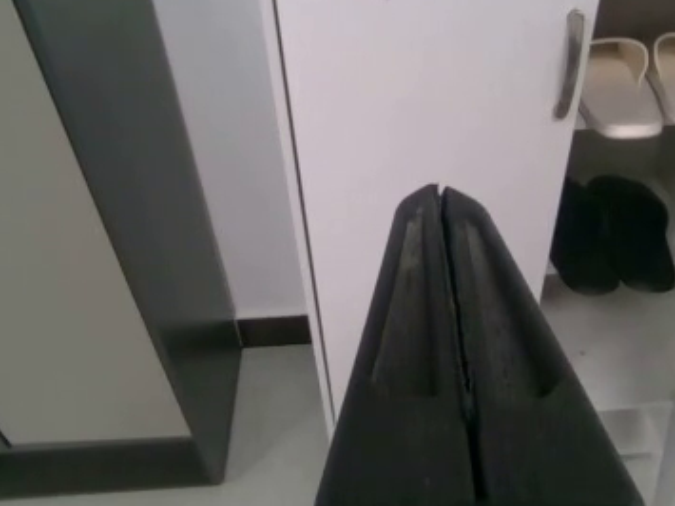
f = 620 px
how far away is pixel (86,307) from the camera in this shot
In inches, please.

25.3 inches

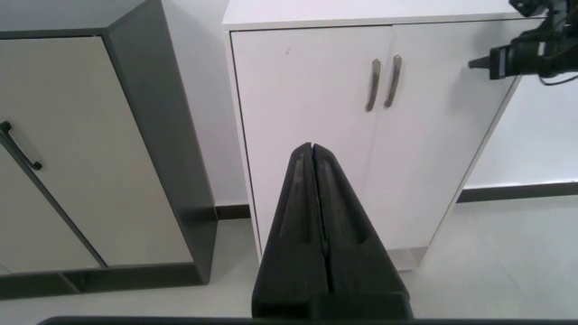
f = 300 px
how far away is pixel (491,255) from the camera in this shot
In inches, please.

36.0 inches

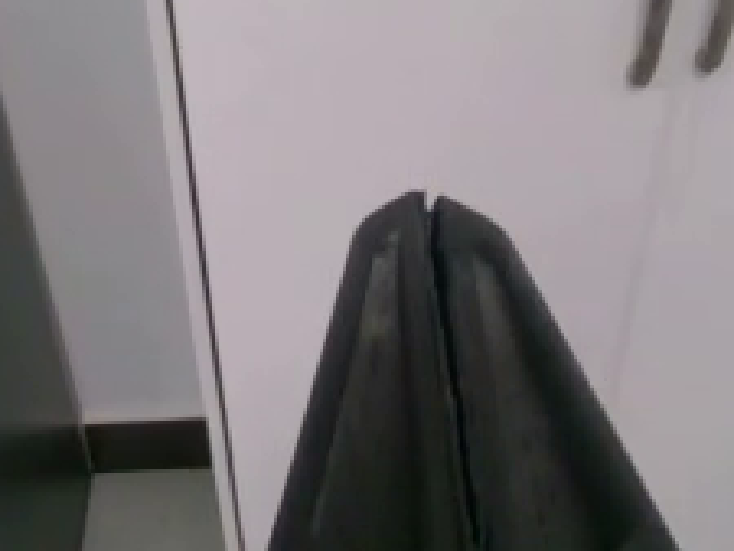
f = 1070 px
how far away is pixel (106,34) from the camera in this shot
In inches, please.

29.6 inches

